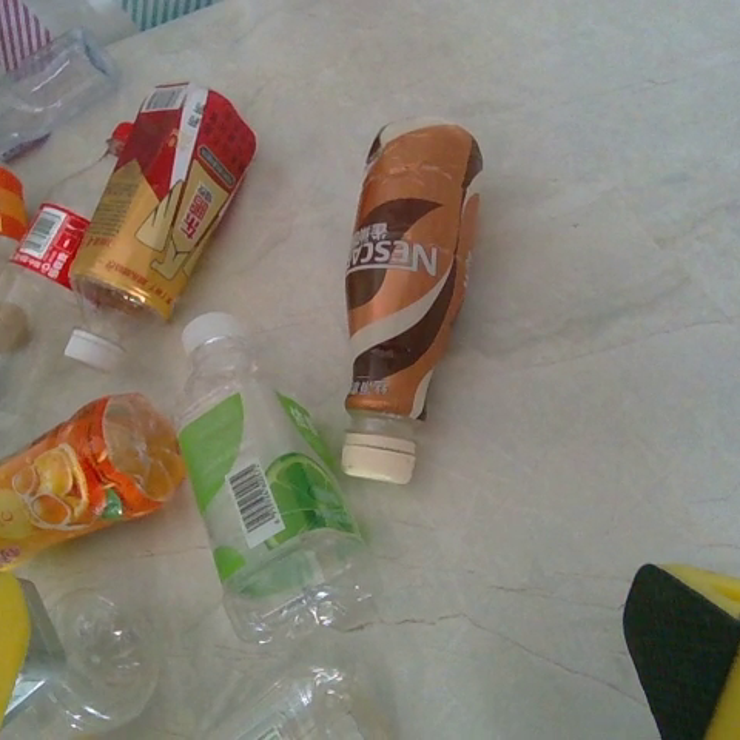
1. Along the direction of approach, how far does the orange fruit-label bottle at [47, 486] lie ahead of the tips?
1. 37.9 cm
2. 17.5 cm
2
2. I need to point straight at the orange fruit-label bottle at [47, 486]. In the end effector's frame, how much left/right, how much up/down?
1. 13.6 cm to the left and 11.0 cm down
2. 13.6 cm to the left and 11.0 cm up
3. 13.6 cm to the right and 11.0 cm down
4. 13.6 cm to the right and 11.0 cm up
1
